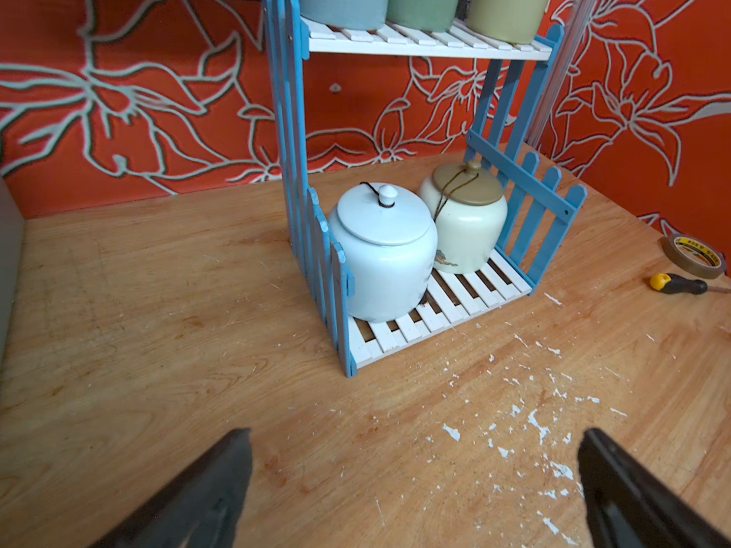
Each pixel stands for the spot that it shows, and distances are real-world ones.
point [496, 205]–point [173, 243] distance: 42.6 centimetres
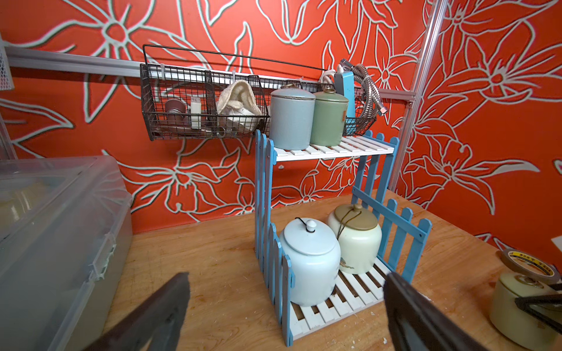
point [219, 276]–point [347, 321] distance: 26.9 centimetres
